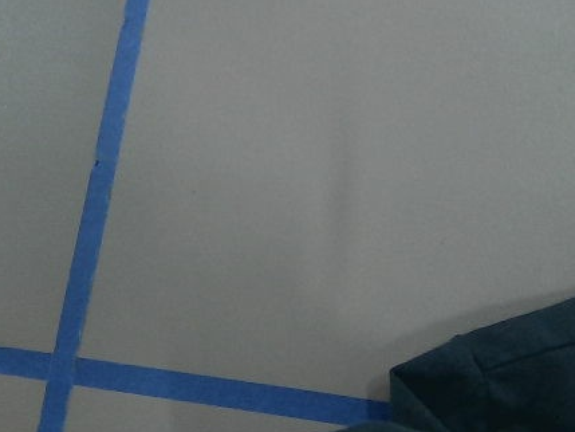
the point at (477, 381) z-depth - 8.7 inches.
estimated depth of the point at (3, 301) - 9.4 inches.
the point at (370, 353) z distance from camera - 9.0 inches.
